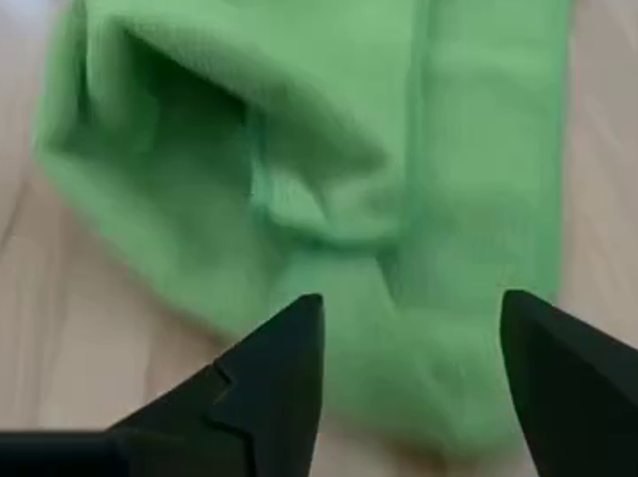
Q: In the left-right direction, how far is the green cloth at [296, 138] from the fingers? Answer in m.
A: 0.026 m to the left
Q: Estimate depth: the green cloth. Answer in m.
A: 0.150 m
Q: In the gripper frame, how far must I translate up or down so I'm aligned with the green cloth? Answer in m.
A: 0.023 m up
